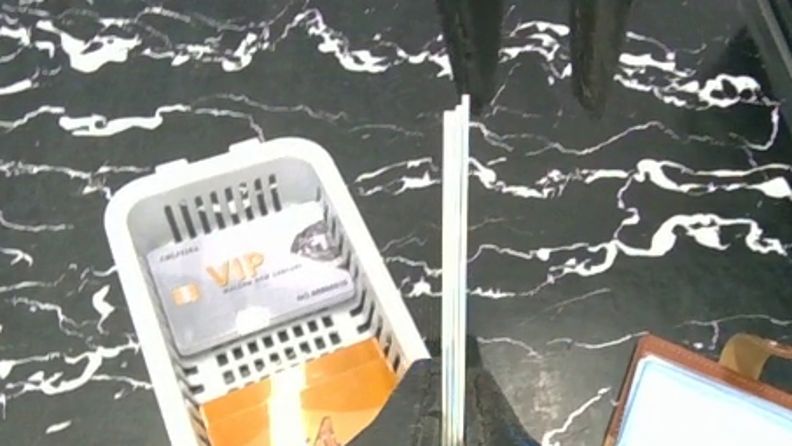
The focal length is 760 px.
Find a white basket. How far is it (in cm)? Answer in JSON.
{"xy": [201, 198], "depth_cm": 36.5}
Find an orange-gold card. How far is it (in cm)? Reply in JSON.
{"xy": [299, 413], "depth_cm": 33.5}
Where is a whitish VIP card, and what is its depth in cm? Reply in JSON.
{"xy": [252, 277], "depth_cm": 36.1}
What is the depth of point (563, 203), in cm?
42.3
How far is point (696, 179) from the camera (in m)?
0.444
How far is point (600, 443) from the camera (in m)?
0.361
